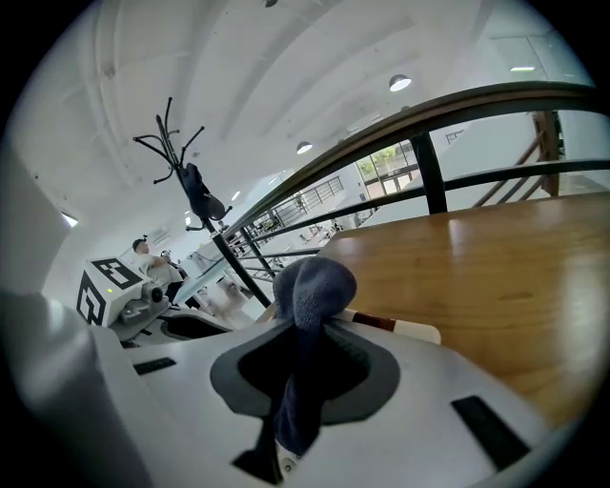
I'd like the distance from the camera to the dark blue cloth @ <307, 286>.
~104 mm
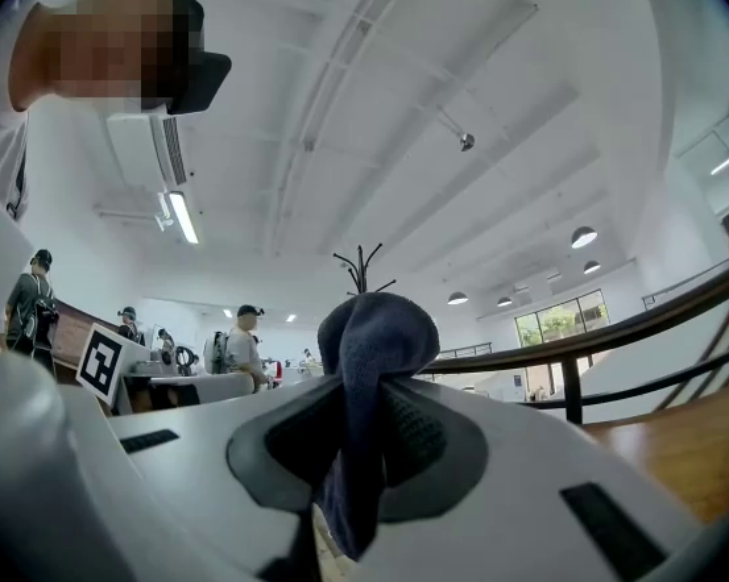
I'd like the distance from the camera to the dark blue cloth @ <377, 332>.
~108 mm
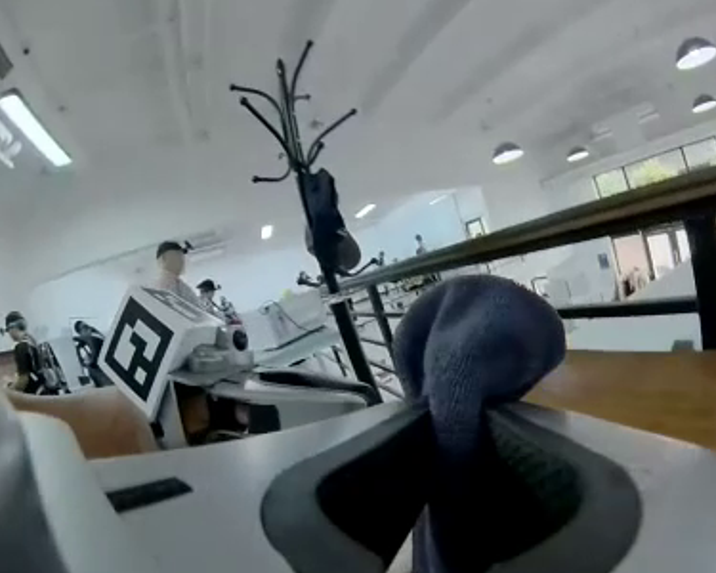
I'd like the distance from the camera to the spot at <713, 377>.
~200 mm
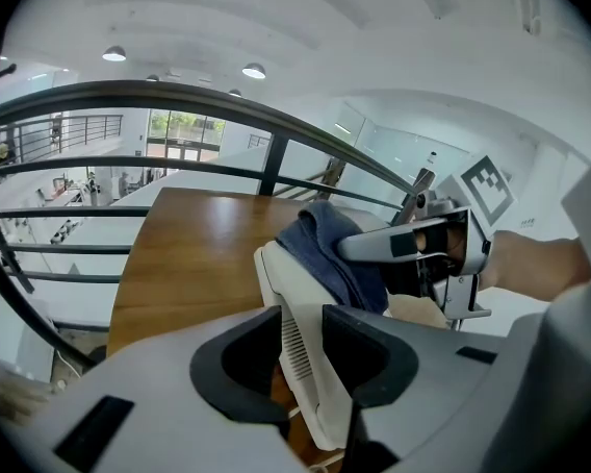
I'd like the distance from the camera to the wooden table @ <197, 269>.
~220 mm
